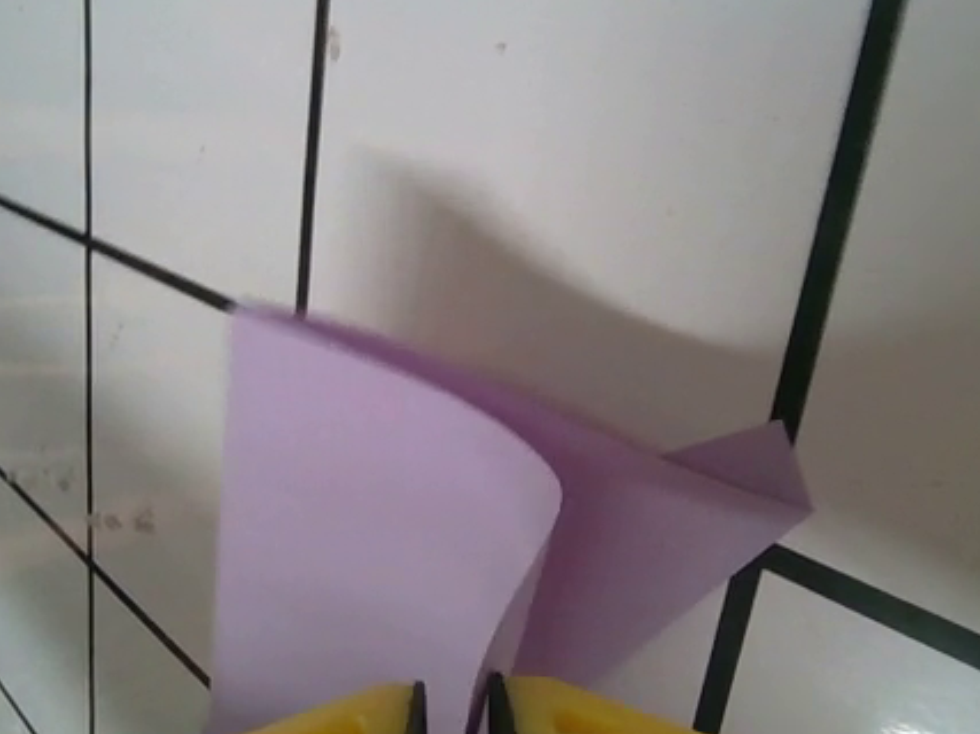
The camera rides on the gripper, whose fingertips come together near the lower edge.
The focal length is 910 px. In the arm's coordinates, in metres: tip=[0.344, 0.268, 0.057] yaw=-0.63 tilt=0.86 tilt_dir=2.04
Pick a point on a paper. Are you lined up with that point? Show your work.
Paper: at (437, 531)
Spot straight below the gripper: (688, 617)
Error right in the picture ≈ -0.038 m
Error up in the picture ≈ 0.007 m
Picture right, in the arm's axes = (cos(yaw), sin(yaw)) = (cos(-0.63), sin(-0.63)) = (0.808, -0.589)
Picture up, in the arm's axes = (-sin(yaw), cos(yaw)) = (0.589, 0.808)
Move = error right × picture right + error up × picture up = -0.038 × (0.808, -0.589) + 0.007 × (0.589, 0.808) = (-0.027, 0.028) m
New position = tip + move = (0.344, 0.268) + (-0.027, 0.028) = (0.317, 0.296) m
Length of the move = √((-0.027)² + 0.028²) = 0.039 m
Lined up (within 0.02 m)? 0.039 ≥ 0.02, so no
